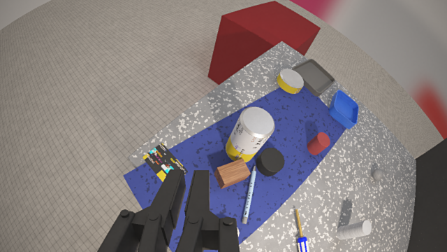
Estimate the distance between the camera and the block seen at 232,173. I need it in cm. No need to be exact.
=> 37 centimeters.
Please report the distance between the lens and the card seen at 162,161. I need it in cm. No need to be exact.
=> 39 centimeters.
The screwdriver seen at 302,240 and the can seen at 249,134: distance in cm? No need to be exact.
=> 25 centimeters.
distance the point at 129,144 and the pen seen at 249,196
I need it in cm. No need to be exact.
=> 117 centimeters.
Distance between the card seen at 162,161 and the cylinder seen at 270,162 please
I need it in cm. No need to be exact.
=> 22 centimeters.
